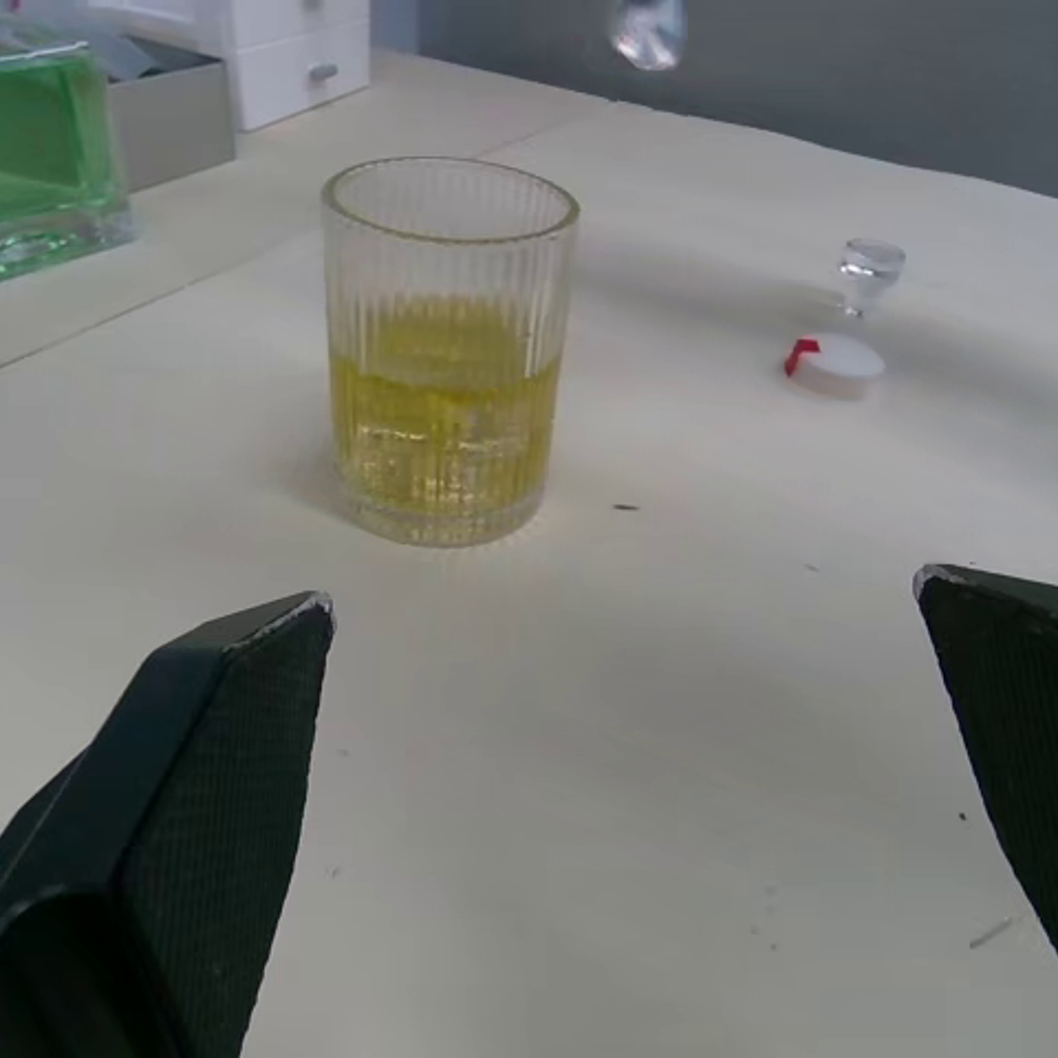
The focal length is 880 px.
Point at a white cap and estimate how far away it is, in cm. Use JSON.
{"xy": [834, 364], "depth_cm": 36.6}
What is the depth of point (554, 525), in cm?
27.7
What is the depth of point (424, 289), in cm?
22.1
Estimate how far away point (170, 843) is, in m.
0.062
